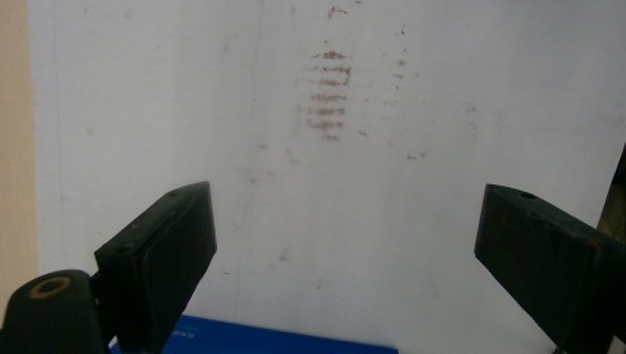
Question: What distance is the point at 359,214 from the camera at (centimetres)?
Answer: 27.9 cm

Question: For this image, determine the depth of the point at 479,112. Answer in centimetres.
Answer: 25.4 cm

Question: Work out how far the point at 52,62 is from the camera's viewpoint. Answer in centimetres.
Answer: 28.0 cm

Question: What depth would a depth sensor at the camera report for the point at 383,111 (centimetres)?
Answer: 26.1 cm

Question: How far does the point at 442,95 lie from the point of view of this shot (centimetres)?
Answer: 25.4 cm

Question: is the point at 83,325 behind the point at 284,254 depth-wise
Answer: No

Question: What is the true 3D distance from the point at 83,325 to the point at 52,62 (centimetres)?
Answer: 32.4 cm

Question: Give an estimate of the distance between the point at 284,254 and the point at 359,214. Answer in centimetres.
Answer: 7.8 cm

